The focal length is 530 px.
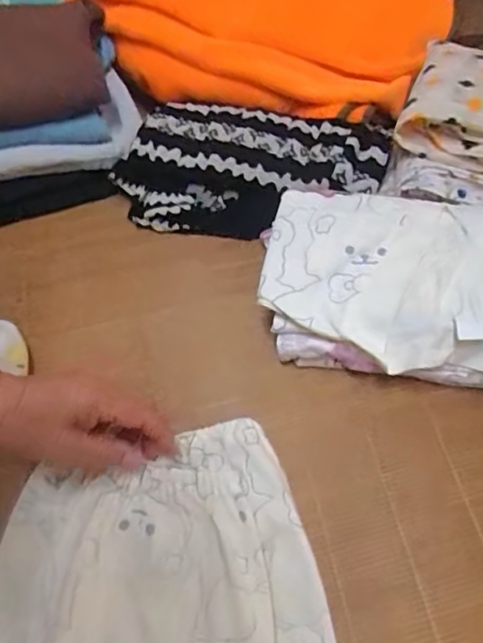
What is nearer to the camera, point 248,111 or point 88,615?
point 88,615

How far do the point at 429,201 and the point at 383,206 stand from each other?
5.3cm

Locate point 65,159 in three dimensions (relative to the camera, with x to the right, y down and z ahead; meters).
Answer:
(-0.194, -0.179, 0.630)

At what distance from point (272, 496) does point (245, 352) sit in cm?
15.9

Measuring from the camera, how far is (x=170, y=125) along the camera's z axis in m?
0.65

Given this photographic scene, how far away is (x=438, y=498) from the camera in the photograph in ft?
1.32

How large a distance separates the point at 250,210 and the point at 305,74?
0.686 feet

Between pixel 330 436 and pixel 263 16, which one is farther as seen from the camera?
pixel 263 16

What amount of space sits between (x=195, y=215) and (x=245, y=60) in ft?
0.72

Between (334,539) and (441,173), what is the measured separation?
0.39m

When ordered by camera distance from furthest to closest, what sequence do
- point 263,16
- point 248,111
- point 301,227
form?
1. point 263,16
2. point 248,111
3. point 301,227

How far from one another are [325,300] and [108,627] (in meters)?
0.31

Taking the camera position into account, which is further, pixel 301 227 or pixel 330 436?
pixel 301 227

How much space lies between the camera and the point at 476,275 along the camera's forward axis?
1.520 ft

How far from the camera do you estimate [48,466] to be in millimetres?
448

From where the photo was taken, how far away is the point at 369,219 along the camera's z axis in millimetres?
509

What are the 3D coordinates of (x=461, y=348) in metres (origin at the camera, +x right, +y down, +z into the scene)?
(0.190, 0.023, 0.439)

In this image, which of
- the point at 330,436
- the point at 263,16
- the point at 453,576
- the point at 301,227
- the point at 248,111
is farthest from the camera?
the point at 263,16

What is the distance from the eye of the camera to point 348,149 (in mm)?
604

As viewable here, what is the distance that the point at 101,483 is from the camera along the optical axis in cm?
42.8

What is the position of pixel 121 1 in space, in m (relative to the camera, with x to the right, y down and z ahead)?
(-0.141, -0.385, 0.692)

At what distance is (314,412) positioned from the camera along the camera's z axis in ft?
1.53

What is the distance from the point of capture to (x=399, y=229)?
1.660 feet
